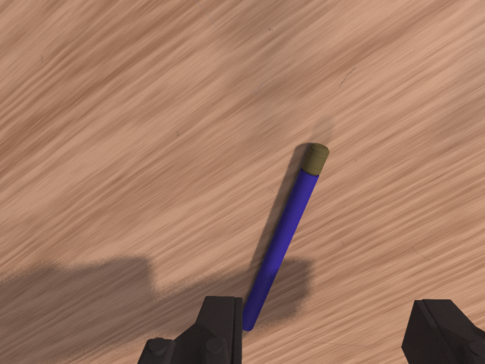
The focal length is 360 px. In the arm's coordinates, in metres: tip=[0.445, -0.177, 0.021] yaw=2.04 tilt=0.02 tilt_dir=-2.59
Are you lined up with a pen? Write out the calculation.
Pen: pixel (284, 233)
Going straight down, the gripper lands at: (307, 252)
Error right in the picture ≈ -0.012 m
Error up in the picture ≈ 0.014 m
Picture right, in the arm's axes = (cos(yaw), sin(yaw)) = (cos(2.04), sin(2.04)) = (-0.452, 0.892)
Picture up, in the arm's axes = (-sin(yaw), cos(yaw)) = (-0.892, -0.452)
Move = error right · picture right + error up · picture up = -0.012 · (-0.452, 0.892) + 0.014 · (-0.892, -0.452) = (-0.007, -0.017) m
New position = tip + move = (0.445, -0.177) + (-0.007, -0.017) = (0.438, -0.194) m
Length of the move = √((-0.007)² + (-0.017)²) = 0.018 m
Lined up (within 0.02 m)? 0.018 < 0.02, so yes
